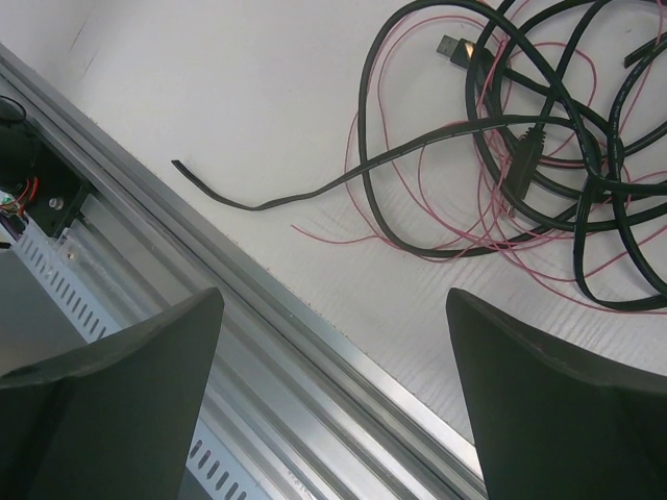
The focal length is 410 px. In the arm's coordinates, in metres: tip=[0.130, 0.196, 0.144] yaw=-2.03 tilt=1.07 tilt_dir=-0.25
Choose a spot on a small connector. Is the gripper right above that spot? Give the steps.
Small connector: pixel (450, 47)
Where the gripper would land: (407, 309)
Gap right in the picture: about 0.039 m
Gap up in the picture: about 0.179 m
Picture right, in the arm's axes = (cos(yaw), sin(yaw)) = (cos(-2.03), sin(-2.03)) = (-0.443, -0.896)
Picture up, in the arm's axes = (-sin(yaw), cos(yaw)) = (0.896, -0.443)
Move = gap right * picture right + gap up * picture up = 0.039 * (-0.443, -0.896) + 0.179 * (0.896, -0.443) = (0.143, -0.114) m
Target = tip + move = (0.130, 0.196) + (0.143, -0.114) = (0.273, 0.082) m
Length of the move = sqrt(0.143^2 + (-0.114)^2) = 0.183 m
Lined up (within 0.02 m)? 0.183 >= 0.02, so no
